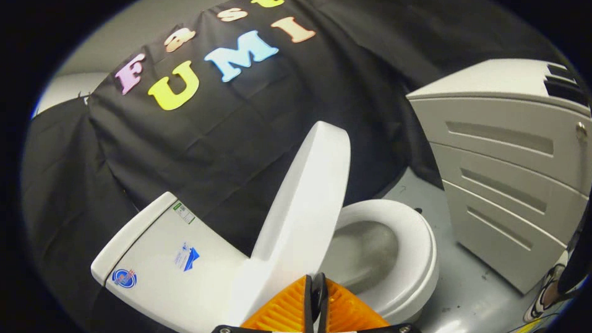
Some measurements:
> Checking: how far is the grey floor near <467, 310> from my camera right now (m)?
0.220 m
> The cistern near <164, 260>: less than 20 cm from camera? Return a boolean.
false
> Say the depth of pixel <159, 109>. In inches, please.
37.8 in
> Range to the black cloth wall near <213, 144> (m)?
0.986 m
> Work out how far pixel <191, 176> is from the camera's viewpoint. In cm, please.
98.0 cm
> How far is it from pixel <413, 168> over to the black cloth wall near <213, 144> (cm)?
108.8 cm
